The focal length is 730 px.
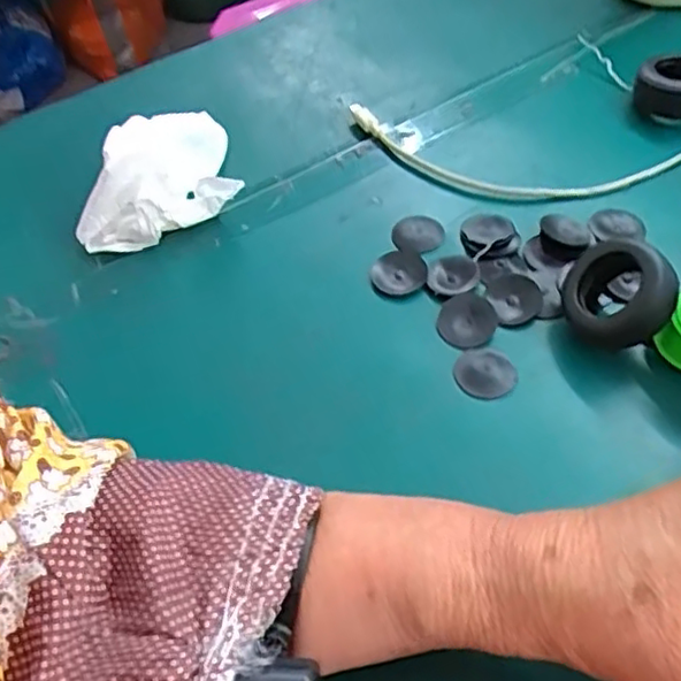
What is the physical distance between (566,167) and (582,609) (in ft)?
0.986

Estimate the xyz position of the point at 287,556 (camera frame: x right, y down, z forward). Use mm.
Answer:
(-16, 66, 222)

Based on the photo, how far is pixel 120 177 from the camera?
0.371 metres

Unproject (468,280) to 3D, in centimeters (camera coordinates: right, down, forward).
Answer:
(6.5, -3.1, 36.9)

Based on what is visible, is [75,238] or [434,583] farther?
[75,238]

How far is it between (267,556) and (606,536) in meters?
0.099

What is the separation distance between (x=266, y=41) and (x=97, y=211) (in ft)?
0.605

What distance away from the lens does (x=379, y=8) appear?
483 millimetres

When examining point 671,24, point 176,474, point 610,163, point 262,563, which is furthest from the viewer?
point 671,24

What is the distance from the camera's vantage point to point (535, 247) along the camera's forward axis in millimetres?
383

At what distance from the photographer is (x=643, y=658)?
19.1 centimetres

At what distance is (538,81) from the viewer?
0.474m

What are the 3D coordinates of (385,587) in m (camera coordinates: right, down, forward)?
(0.014, 0.075, 0.219)

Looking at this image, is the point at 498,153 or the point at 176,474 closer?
the point at 176,474

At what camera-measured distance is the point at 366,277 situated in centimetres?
37.5

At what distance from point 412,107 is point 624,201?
146 mm

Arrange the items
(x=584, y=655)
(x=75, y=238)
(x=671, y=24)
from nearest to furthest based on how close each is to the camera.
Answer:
(x=584, y=655), (x=75, y=238), (x=671, y=24)

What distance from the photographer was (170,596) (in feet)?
0.695

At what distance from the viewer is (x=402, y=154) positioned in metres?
0.422

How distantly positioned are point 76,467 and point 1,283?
18.8 cm

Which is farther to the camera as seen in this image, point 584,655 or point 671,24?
point 671,24

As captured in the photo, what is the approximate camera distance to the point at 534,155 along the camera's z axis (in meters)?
0.424
